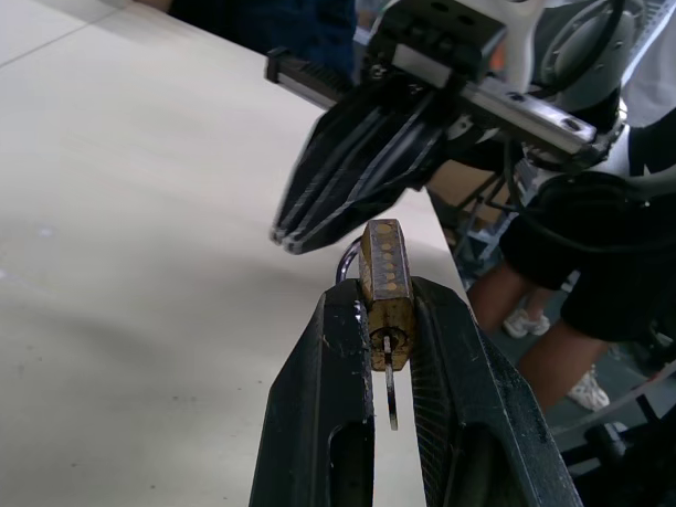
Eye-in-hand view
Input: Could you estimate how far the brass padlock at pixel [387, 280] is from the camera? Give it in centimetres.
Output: 9
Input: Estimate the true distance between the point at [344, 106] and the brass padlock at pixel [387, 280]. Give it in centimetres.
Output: 7
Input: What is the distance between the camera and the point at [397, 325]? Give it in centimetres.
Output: 9
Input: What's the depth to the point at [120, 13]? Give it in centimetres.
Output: 50
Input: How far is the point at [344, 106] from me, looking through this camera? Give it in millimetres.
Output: 133
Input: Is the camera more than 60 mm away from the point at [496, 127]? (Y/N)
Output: Y
